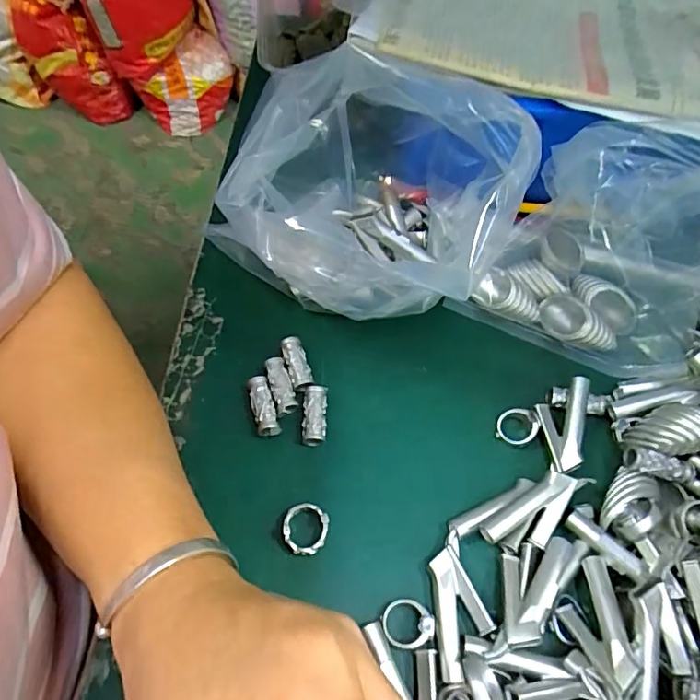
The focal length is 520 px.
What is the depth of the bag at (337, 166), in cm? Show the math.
Endpoints: (244, 132), (505, 243)
Actual size ≈ 16.0 cm
Size in the image = √((505 − 244)² + (243 − 132)²) = 284 px
Depth = focal length × actual size ÷ size in the image = 520 × 16.0 ÷ 284 = 29.3 cm
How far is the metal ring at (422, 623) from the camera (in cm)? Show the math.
Endpoints: (381, 625), (435, 625)
Actual size ≈ 2.4 cm
Size in the image = 435 − 381 = 54 px
Depth = focal length × actual size ÷ size in the image = 520 × 2.4 ÷ 54 = 23.1 cm
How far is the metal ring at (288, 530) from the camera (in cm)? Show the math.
Endpoints: (305, 502), (305, 556)
Actual size ≈ 2.6 cm
Size in the image = 556 − 502 = 54 px
Depth = focal length × actual size ÷ size in the image = 520 × 2.6 ÷ 54 = 25.0 cm
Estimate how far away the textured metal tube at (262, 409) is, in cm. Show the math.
Endpoints: (255, 376), (270, 436)
Actual size ≈ 3.4 cm
Size in the image = √((270 − 255)² + (436 − 376)²) = 62 px
Depth = focal length × actual size ÷ size in the image = 520 × 3.4 ÷ 62 = 28.5 cm
